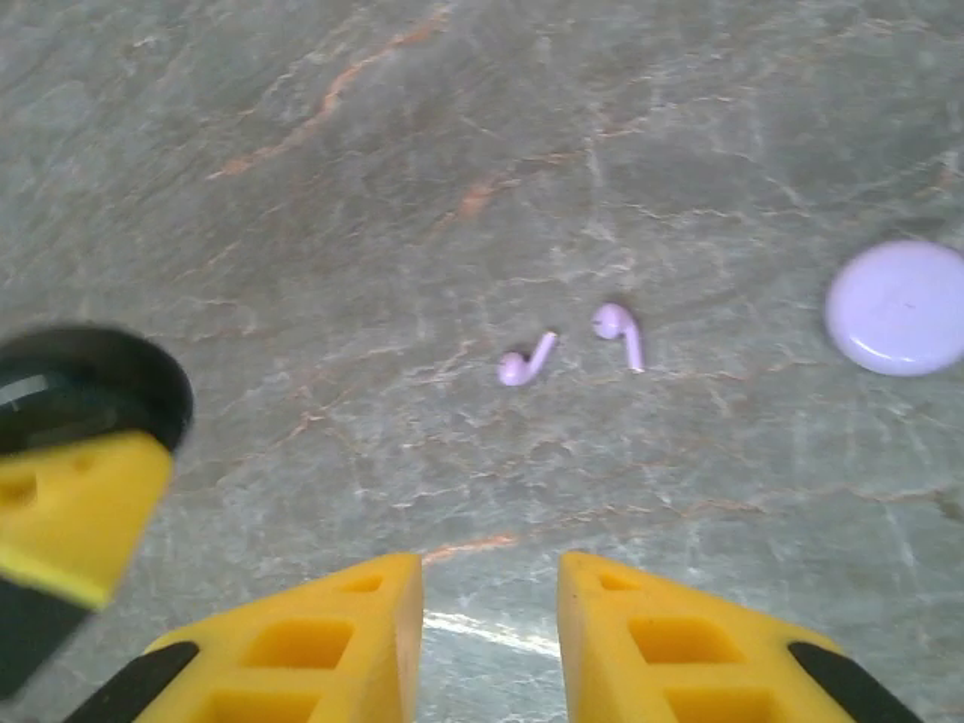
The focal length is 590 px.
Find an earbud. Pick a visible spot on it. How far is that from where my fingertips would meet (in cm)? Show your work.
Where the fingertips would meet: at (490, 578), depth: about 9.3 cm
Earbud: at (613, 323), depth: about 25.5 cm
Forward = object depth - fingertip depth = 25.5 - 9.3 = 16.2 cm
Right of the fingertips: about 5.4 cm
Down from the fingertips: about -5.0 cm
Total distance = sqrt(forward^2 + right^2 + down^2) = sqrt(16.2^2 + 5.4^2 + (-5.0)^2) = 17.8 cm
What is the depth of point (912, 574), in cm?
22.0
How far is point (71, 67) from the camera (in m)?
0.43
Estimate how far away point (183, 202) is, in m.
0.38
